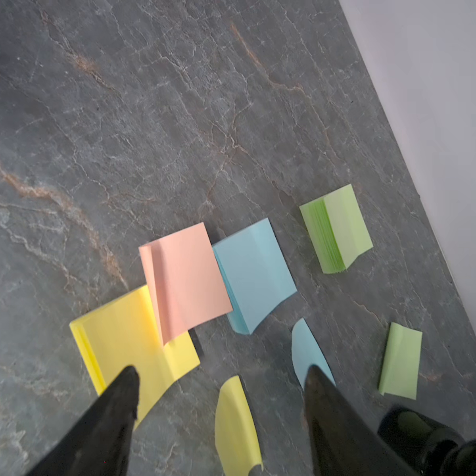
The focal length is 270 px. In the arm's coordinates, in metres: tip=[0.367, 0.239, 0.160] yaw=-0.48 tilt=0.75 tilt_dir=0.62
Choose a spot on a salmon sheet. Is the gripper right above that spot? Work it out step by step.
Salmon sheet: at (186, 280)
Where the gripper would land: (159, 330)
Error right in the image ≈ 0.023 m
Error up in the image ≈ 0.037 m
Image right, in the arm's axes = (cos(yaw), sin(yaw)) = (cos(-0.48), sin(-0.48)) = (0.887, -0.462)
Image up, in the arm's axes = (-sin(yaw), cos(yaw)) = (0.462, 0.887)
Move = error right * image right + error up * image up = 0.023 * (0.887, -0.462) + 0.037 * (0.462, 0.887) = (0.037, 0.022) m
Goal = tip + move = (0.367, 0.239) + (0.037, 0.022) = (0.404, 0.261) m
Length of the move = sqrt(0.037^2 + 0.022^2) = 0.043 m
Lined up (within 0.02 m)? 0.043 >= 0.02, so no
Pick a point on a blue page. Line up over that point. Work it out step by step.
Blue page: at (305, 346)
Where the gripper would land: (159, 330)
Error right in the image ≈ 0.155 m
Error up in the image ≈ -0.025 m
Image right, in the arm's axes = (cos(yaw), sin(yaw)) = (cos(-0.48), sin(-0.48)) = (0.887, -0.462)
Image up, in the arm's axes = (-sin(yaw), cos(yaw)) = (0.462, 0.887)
Move = error right * image right + error up * image up = 0.155 * (0.887, -0.462) + (-0.025) * (0.462, 0.887) = (0.126, -0.094) m
Goal = tip + move = (0.367, 0.239) + (0.126, -0.094) = (0.493, 0.145) m
Length of the move = sqrt(0.126^2 + (-0.094)^2) = 0.157 m
Lined up before moving (within 0.02 m)? 0.157 >= 0.02, so no
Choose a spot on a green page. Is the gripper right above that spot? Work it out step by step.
Green page: at (400, 360)
Where the gripper would land: (159, 330)
Error right in the image ≈ 0.294 m
Error up in the image ≈ -0.049 m
Image right, in the arm's axes = (cos(yaw), sin(yaw)) = (cos(-0.48), sin(-0.48)) = (0.887, -0.462)
Image up, in the arm's axes = (-sin(yaw), cos(yaw)) = (0.462, 0.887)
Move = error right * image right + error up * image up = 0.294 * (0.887, -0.462) + (-0.049) * (0.462, 0.887) = (0.238, -0.179) m
Goal = tip + move = (0.367, 0.239) + (0.238, -0.179) = (0.605, 0.060) m
Length of the move = sqrt(0.238^2 + (-0.179)^2) = 0.298 m
Lined up (within 0.02 m)? 0.298 >= 0.02, so no
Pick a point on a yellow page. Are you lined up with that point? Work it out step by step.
Yellow page: at (236, 421)
Where the gripper would land: (159, 330)
Error right in the image ≈ 0.076 m
Error up in the image ≈ -0.080 m
Image right, in the arm's axes = (cos(yaw), sin(yaw)) = (cos(-0.48), sin(-0.48)) = (0.887, -0.462)
Image up, in the arm's axes = (-sin(yaw), cos(yaw)) = (0.462, 0.887)
Move = error right * image right + error up * image up = 0.076 * (0.887, -0.462) + (-0.080) * (0.462, 0.887) = (0.030, -0.106) m
Goal = tip + move = (0.367, 0.239) + (0.030, -0.106) = (0.397, 0.133) m
Length of the move = sqrt(0.030^2 + (-0.106)^2) = 0.110 m
Lined up (within 0.02 m)? 0.110 >= 0.02, so no
